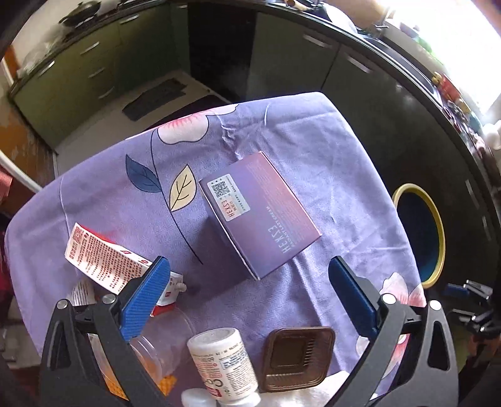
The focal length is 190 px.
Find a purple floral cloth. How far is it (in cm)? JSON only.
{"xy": [282, 141], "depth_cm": 23.4}
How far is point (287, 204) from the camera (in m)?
0.128
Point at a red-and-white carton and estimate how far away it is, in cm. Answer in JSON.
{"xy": [103, 263], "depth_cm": 12.1}
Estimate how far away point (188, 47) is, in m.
0.974
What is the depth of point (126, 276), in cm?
12.1
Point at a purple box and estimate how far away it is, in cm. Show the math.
Position in the image: (260, 216)
Opposite edges: (228, 166), (289, 259)
Size in the image = sqrt((289 - 228)**2 + (259 - 166)**2) = 111 px
Actual size ~ 7.5 cm
Distance from the camera = focal length * actual size / size in the image = 190 * 7.5 / 111 = 12.8 cm
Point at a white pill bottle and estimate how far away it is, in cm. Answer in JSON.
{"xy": [222, 363], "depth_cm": 10.9}
